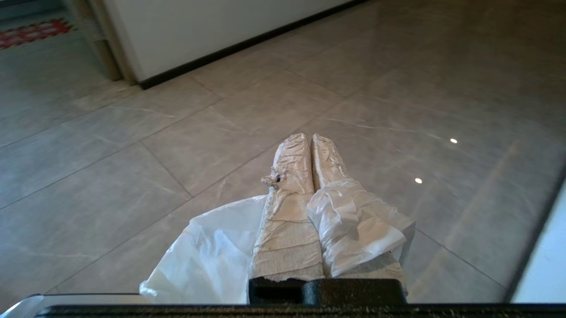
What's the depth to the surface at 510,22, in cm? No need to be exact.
about 199 centimeters

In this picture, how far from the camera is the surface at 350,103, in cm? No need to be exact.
about 132 centimeters

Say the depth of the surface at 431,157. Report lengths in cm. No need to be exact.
about 105 centimeters

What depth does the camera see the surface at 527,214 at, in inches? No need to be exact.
about 34 inches

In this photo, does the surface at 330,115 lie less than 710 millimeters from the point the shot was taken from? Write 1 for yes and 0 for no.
0

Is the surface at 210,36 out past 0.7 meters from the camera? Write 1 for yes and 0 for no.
1

